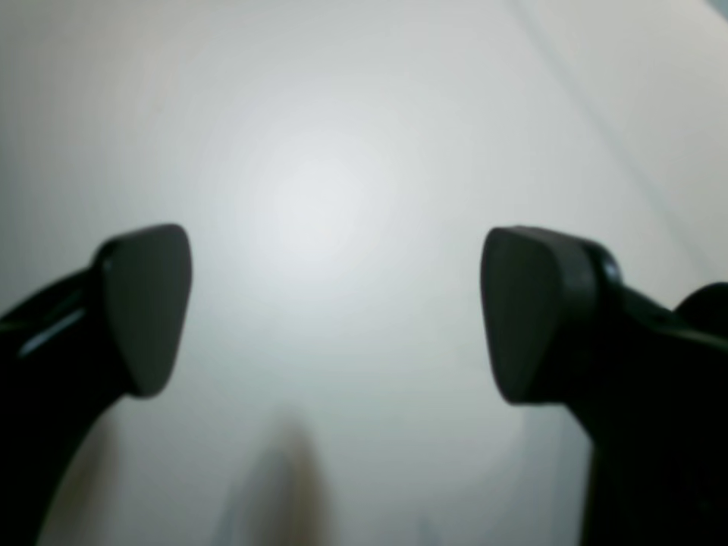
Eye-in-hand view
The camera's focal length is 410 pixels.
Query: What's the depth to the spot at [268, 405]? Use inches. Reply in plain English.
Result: Relative to the camera, the spot at [268, 405] sits at a depth of 7.9 in.
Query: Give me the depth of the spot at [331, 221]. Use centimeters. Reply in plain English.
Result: The range from the camera to the spot at [331, 221] is 24.2 cm.
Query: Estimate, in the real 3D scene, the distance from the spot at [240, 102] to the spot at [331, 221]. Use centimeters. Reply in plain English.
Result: The segment joining the spot at [240, 102] and the spot at [331, 221] has a length of 9.2 cm.
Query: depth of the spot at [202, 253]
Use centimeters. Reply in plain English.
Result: The estimated depth of the spot at [202, 253] from the camera is 21.3 cm.
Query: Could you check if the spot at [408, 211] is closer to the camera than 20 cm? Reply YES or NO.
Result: NO
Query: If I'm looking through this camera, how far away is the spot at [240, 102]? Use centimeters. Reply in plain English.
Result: In this image, the depth of the spot at [240, 102] is roughly 24.6 cm.
